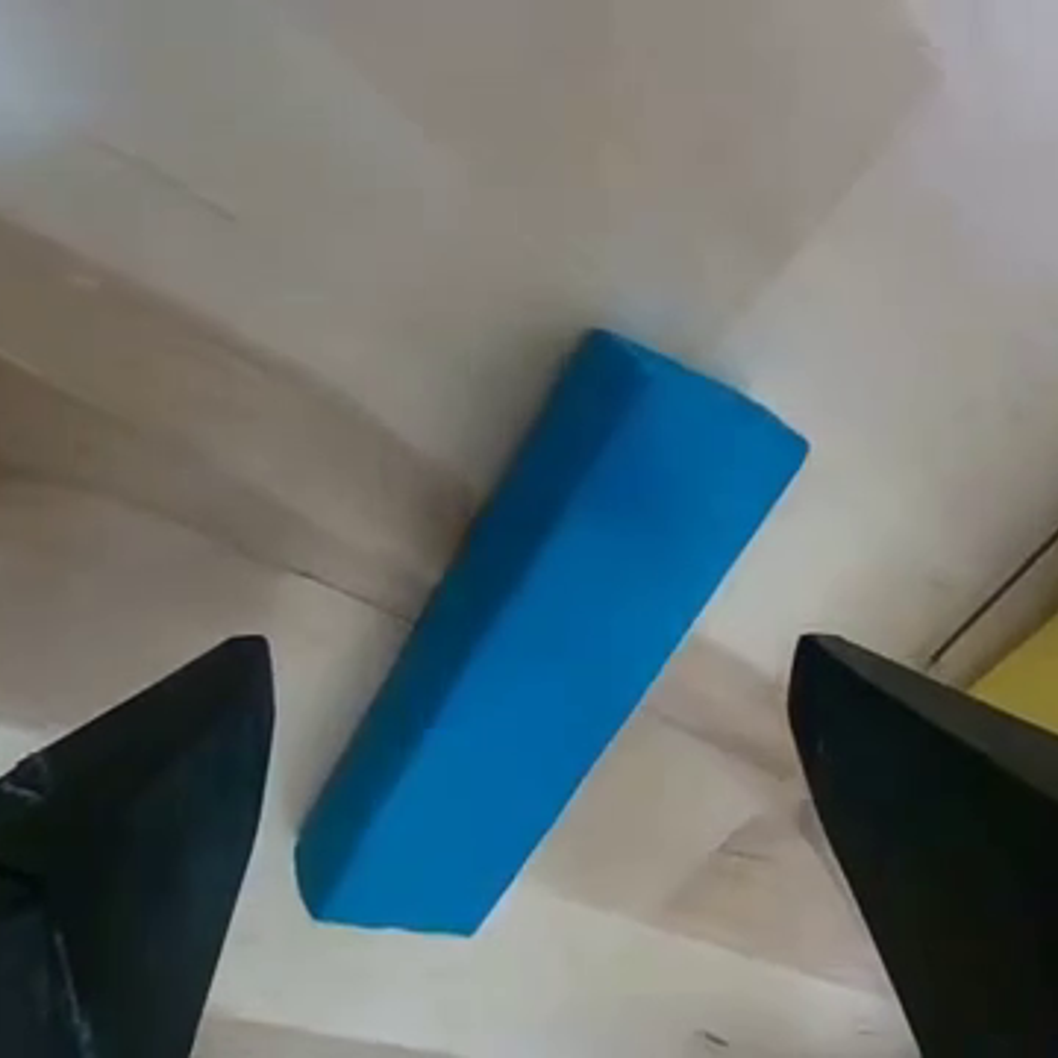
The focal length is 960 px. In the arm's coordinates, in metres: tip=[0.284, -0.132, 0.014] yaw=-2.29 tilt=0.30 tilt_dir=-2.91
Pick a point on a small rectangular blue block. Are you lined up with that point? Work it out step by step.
Small rectangular blue block: at (656, 465)
Spot straight below the gripper: (526, 619)
Error right in the picture ≈ 0.015 m
Error up in the picture ≈ 0.019 m
Picture right, in the arm's axes = (cos(yaw), sin(yaw)) = (cos(-2.29), sin(-2.29)) = (-0.659, -0.752)
Picture up, in the arm's axes = (-sin(yaw), cos(yaw)) = (0.752, -0.659)
Move = error right × picture right + error up × picture up = 0.015 × (-0.659, -0.752) + 0.019 × (0.752, -0.659) = (0.004, -0.024) m
New position = tip + move = (0.284, -0.132) + (0.004, -0.024) = (0.288, -0.156) m
Distance to move = √(0.004² + (-0.024)²) = 0.024 m
Lined up (within 0.02 m)? 0.024 ≥ 0.02, so no
